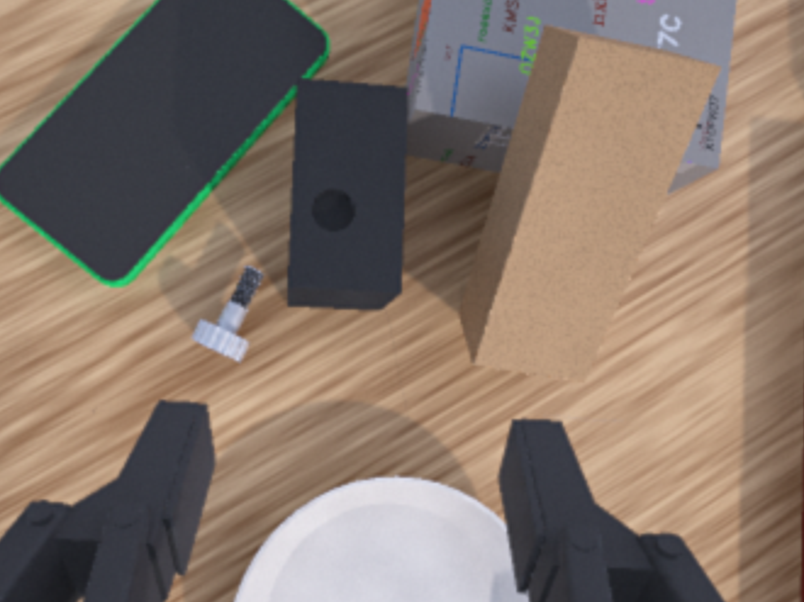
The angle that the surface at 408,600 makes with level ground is 0 degrees.
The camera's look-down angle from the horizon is 78 degrees.
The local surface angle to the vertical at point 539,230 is 55 degrees.
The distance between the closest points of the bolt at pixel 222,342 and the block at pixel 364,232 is 1 centimetre.
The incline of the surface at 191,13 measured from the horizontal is 0 degrees.
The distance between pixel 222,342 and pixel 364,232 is 8 centimetres.
